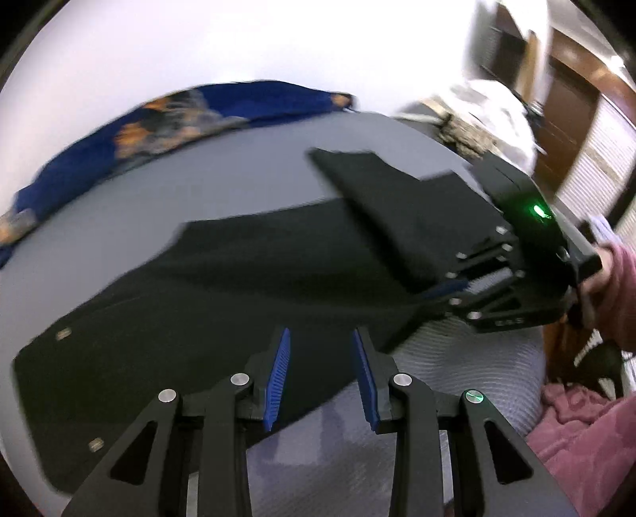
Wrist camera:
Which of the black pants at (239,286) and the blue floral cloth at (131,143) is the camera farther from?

blue floral cloth

